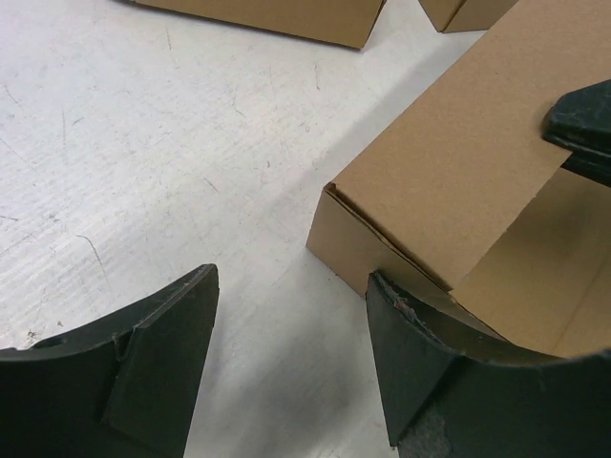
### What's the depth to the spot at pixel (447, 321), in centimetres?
~9.1 cm

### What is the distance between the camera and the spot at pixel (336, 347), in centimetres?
~19.0 cm

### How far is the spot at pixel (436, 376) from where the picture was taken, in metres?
~0.069 m

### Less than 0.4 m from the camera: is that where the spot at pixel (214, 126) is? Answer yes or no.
yes

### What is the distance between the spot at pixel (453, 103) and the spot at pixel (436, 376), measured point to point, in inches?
~3.8 in

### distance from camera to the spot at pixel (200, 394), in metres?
~0.170 m

